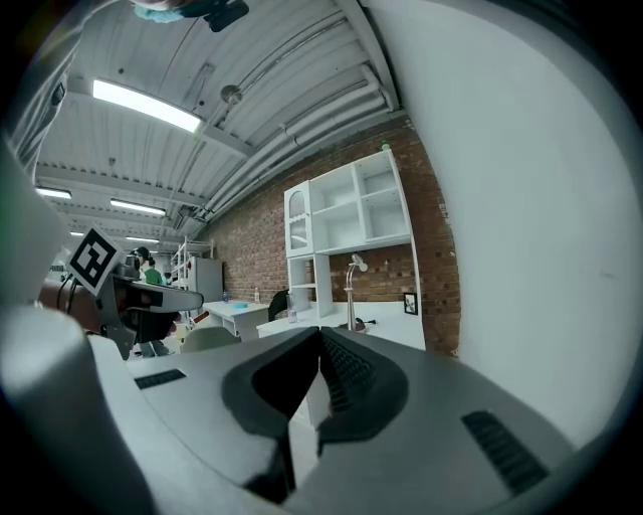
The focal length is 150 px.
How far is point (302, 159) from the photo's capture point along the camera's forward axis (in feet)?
5.762

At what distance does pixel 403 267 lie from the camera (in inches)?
42.94

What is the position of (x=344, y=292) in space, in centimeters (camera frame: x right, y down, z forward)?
(19.8, 33.3, 133.7)

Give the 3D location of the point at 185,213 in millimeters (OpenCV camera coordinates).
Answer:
(-3332, -1011, 2887)

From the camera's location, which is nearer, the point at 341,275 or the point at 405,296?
the point at 405,296

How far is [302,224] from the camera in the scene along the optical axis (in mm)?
1244

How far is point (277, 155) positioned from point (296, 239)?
3.832ft

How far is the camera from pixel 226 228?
8.979 ft

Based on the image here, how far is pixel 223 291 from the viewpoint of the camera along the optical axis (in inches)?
103.00

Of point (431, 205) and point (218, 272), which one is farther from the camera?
point (218, 272)

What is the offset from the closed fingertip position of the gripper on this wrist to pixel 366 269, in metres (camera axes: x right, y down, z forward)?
(0.279, 0.033, 0.808)

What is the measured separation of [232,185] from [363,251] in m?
2.319

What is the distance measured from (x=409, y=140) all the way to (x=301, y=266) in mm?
1559

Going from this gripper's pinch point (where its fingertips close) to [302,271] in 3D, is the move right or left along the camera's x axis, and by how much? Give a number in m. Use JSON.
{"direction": "left", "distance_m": 0.174}

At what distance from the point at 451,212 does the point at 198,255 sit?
4.885 meters

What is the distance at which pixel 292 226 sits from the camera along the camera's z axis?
4.283ft

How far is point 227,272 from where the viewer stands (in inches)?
101.30

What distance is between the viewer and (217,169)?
6.833 ft

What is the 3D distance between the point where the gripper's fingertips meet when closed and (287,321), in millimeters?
1091

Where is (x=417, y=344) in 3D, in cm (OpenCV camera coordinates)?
(40.7, 38.2, 53.2)

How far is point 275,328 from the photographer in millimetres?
909

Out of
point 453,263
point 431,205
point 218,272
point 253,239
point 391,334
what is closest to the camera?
point 391,334

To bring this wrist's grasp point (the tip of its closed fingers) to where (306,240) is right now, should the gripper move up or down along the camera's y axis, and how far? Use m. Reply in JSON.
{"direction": "up", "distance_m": 0.167}

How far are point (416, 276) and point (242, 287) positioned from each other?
2.354 meters

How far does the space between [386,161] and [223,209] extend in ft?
10.793

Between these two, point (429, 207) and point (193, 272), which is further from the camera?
point (193, 272)

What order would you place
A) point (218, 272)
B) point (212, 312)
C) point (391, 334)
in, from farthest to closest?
1. point (218, 272)
2. point (212, 312)
3. point (391, 334)
